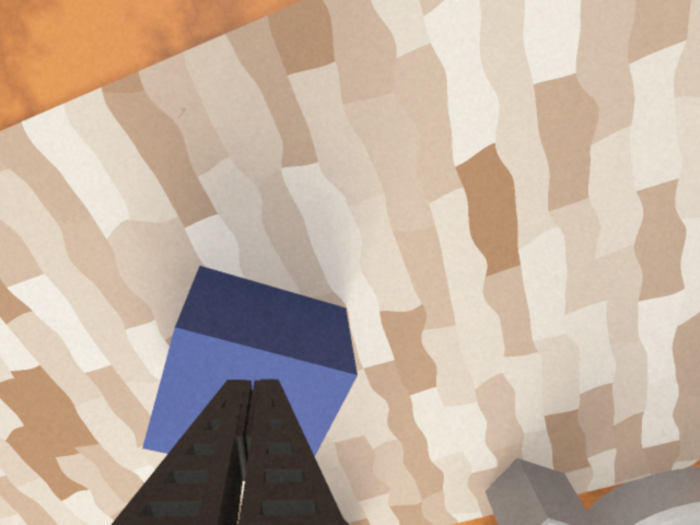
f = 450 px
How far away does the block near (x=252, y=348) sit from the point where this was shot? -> 13.4 cm
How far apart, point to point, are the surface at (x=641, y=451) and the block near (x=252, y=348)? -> 20.8 cm
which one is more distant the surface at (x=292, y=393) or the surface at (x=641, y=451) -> the surface at (x=641, y=451)
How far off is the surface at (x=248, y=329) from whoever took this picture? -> 14.1 cm
